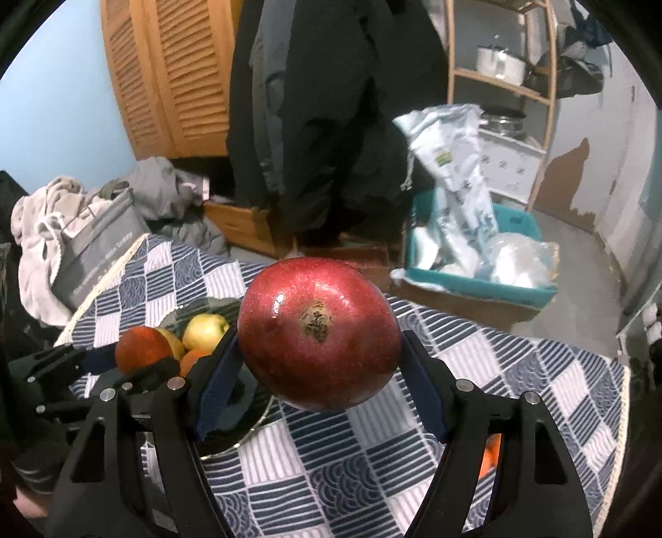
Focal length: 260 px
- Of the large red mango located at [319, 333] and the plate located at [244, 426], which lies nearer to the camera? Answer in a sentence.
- From the camera's viewpoint, the closer of the large red mango located at [319, 333] and the plate located at [244, 426] is the large red mango.
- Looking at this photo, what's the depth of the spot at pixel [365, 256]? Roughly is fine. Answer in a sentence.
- In camera coordinates, the spot at pixel [365, 256] has a depth of 78 centimetres.
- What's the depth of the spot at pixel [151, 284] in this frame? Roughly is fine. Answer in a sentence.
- The camera is separated from the spot at pixel [151, 284] by 45 centimetres.
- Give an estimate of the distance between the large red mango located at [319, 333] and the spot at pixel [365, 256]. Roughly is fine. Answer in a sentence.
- The distance of the large red mango located at [319, 333] from the spot at pixel [365, 256] is about 71 centimetres.
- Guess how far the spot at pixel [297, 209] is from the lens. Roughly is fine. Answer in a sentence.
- The photo places the spot at pixel [297, 209] at a depth of 56 centimetres.
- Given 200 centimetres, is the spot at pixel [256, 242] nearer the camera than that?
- yes
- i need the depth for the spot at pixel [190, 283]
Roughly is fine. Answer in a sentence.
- As far as I can tell, the spot at pixel [190, 283] is 44 centimetres from the camera.
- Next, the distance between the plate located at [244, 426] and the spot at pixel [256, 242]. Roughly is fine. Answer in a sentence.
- The segment joining the plate located at [244, 426] and the spot at pixel [256, 242] has a length of 74 centimetres.
